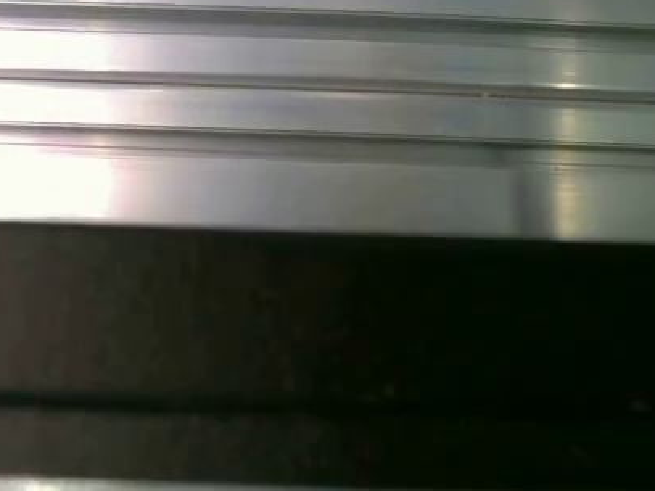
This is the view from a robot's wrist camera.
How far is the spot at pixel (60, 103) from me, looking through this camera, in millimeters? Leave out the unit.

212

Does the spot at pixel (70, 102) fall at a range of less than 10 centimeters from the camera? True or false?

False

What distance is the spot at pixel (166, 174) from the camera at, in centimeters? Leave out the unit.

21.4

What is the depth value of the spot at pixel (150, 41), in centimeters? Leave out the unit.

21.1

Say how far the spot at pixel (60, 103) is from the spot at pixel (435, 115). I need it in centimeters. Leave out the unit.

12.5

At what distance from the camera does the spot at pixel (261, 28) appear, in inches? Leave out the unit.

8.3

